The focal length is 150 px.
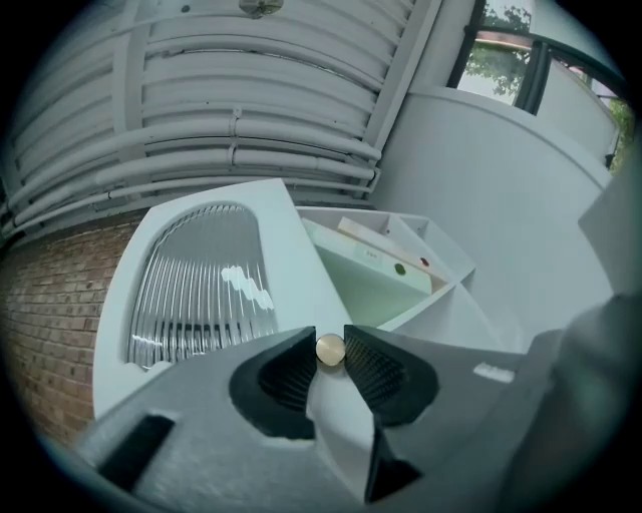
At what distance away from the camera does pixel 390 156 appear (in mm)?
1112

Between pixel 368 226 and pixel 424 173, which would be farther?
pixel 424 173

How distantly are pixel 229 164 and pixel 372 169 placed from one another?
0.990 m

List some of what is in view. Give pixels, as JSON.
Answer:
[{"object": "small round brass knob", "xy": [330, 349]}, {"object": "ribbed glass panel", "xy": [200, 285]}]

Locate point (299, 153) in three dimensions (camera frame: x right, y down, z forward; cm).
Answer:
(-16.1, -65.7, 87.9)

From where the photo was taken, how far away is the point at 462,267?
1.683 feet

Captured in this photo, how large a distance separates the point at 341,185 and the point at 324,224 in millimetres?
798

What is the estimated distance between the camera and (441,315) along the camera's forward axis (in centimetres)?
37.0

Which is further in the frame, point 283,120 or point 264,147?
point 283,120

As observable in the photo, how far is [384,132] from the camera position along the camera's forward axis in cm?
102.0

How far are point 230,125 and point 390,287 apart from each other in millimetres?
948

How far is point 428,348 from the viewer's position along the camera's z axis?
0.204 feet

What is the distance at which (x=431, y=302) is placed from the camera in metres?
0.265

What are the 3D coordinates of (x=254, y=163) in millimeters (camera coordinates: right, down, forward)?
(-387, -501, 724)

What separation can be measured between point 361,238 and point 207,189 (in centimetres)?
95.0

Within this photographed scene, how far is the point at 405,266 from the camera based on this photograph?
308 millimetres

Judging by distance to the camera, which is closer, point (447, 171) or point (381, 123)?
point (447, 171)

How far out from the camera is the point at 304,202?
105.9 cm
